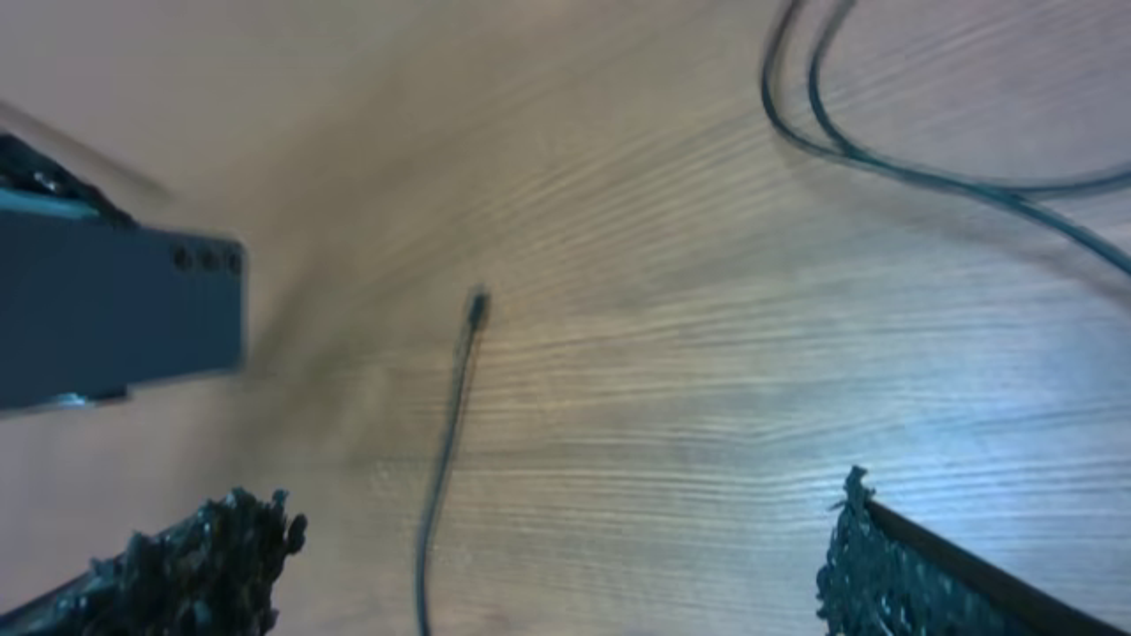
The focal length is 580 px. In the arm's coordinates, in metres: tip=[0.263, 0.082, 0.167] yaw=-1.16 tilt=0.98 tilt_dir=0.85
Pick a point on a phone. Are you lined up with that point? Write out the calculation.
Phone: pixel (113, 318)
Spot straight below the gripper: (795, 556)
Gap right in the image ≈ -0.237 m
Gap up in the image ≈ 0.092 m
Image right, in the arm's axes = (cos(yaw), sin(yaw)) = (cos(-1.16), sin(-1.16)) = (0.399, -0.917)
Image up, in the arm's axes = (-sin(yaw), cos(yaw)) = (0.917, 0.399)
Move = gap right × image right + gap up × image up = -0.237 × (0.399, -0.917) + 0.092 × (0.917, 0.399) = (-0.010, 0.254) m
Goal = tip + move = (0.263, 0.082) + (-0.010, 0.254) = (0.253, 0.336) m
Length of the move = √((-0.010)² + 0.254²) = 0.254 m
Lined up (within 0.02 m)? 0.254 ≥ 0.02, so no
